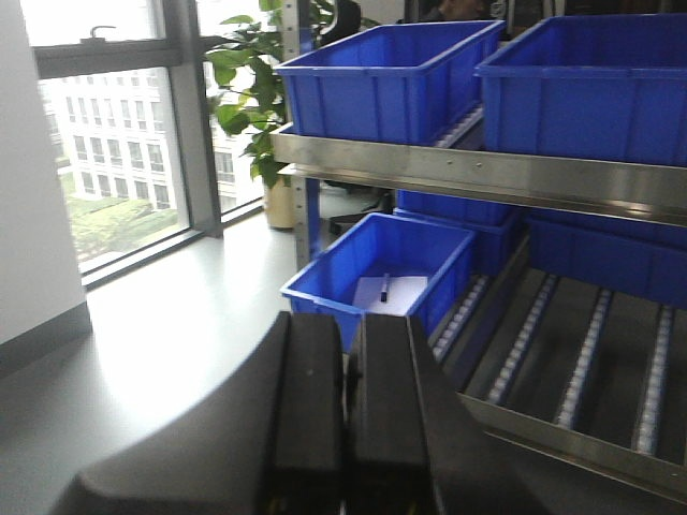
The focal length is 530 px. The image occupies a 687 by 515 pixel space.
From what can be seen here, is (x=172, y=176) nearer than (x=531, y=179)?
No

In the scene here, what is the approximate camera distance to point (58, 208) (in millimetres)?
1876

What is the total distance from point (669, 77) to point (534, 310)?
836 mm

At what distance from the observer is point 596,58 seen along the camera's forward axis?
128.9 cm

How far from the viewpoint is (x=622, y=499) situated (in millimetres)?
1153

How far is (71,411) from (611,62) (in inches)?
68.25

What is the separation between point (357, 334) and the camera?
0.110 meters

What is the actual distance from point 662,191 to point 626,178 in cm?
5.6

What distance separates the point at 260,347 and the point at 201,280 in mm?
2331

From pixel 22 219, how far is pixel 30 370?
19.76 inches

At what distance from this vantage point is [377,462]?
0.073 meters

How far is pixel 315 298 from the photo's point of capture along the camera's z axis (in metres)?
1.393

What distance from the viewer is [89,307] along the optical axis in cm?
216.6

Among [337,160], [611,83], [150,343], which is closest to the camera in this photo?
[611,83]

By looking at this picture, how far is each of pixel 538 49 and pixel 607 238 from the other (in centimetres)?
57.8

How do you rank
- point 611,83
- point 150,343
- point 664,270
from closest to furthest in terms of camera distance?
point 611,83, point 664,270, point 150,343

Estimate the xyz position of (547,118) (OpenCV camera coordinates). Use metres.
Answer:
(0.373, -0.201, 0.917)

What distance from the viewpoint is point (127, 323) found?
2.042 m

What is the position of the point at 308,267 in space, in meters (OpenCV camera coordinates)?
(-0.060, 0.091, 1.507)

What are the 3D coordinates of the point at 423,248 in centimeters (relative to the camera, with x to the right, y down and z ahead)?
(30.1, 4.1, 171.1)

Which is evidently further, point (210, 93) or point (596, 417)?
point (210, 93)

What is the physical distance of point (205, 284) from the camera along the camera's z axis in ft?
7.609
